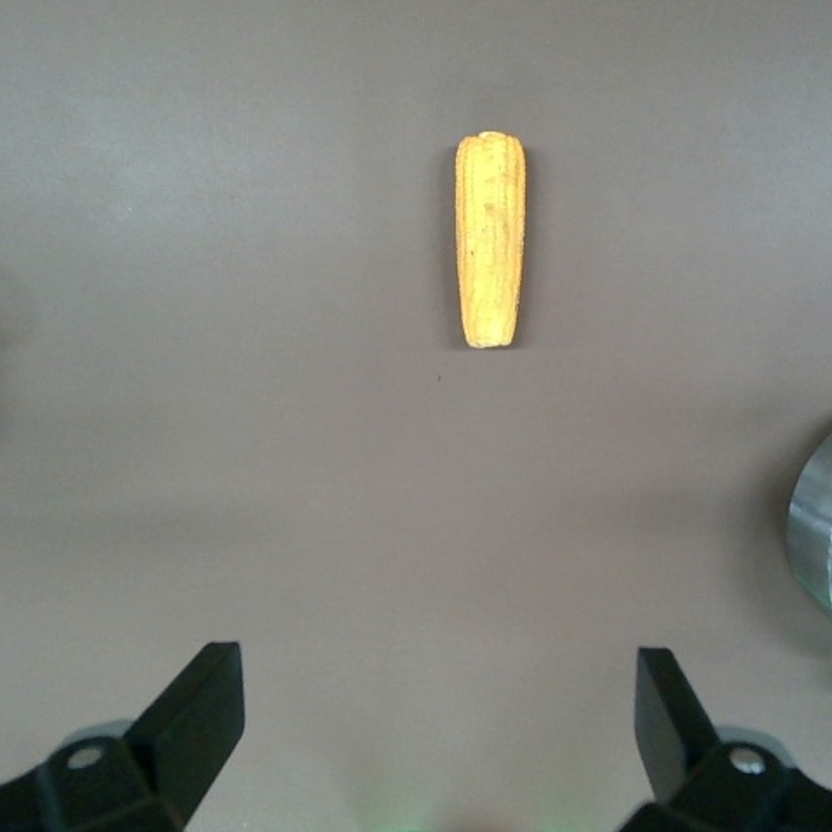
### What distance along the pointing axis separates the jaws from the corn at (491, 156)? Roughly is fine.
The remaining forward travel before the fingers are even with the corn at (491, 156) is 33 centimeters.

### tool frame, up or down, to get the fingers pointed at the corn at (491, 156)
In the tool frame, pointing straight at the corn at (491, 156) requires the gripper to move up.

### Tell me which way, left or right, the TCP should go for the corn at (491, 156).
Relative to the gripper, the corn at (491, 156) is on the right.

